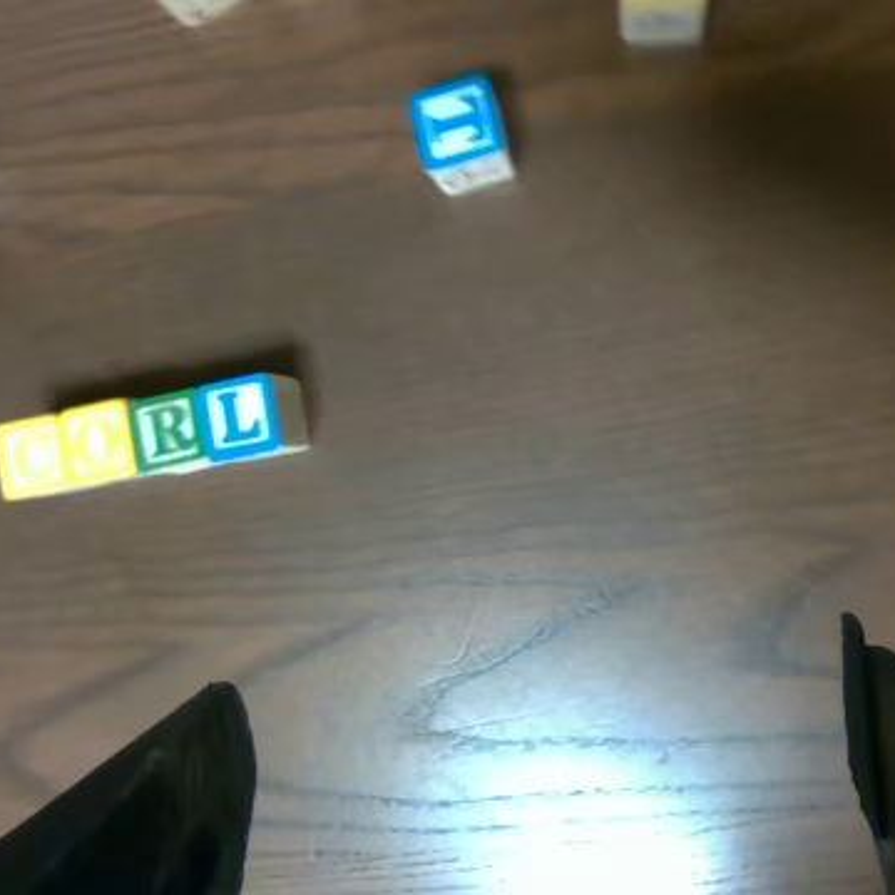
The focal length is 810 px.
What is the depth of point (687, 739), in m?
0.314
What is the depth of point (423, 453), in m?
0.327
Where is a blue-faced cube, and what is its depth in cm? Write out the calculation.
Location: (463, 147)
Endpoints: (447, 84), (474, 191)
Apparent size = sqrt((474 - 447)^2 + (191 - 84)^2) = 110 px
True size: about 3.9 cm
Depth = focal length * true size / apparent size = 810 * 3.9 / 110 = 28.7 cm
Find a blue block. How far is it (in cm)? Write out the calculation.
Location: (242, 436)
Endpoints: (230, 381), (246, 459)
Apparent size = sqrt((246 - 230)^2 + (459 - 381)^2) = 80 px
True size: about 3.0 cm
Depth = focal length * true size / apparent size = 810 * 3.0 / 80 = 30.4 cm
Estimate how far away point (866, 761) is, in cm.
9.1
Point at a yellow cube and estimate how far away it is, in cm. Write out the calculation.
Location: (93, 426)
Endpoints: (91, 405), (104, 484)
Apparent size = sqrt((104 - 91)^2 + (484 - 405)^2) = 80 px
True size: about 3.1 cm
Depth = focal length * true size / apparent size = 810 * 3.1 / 80 = 31.4 cm
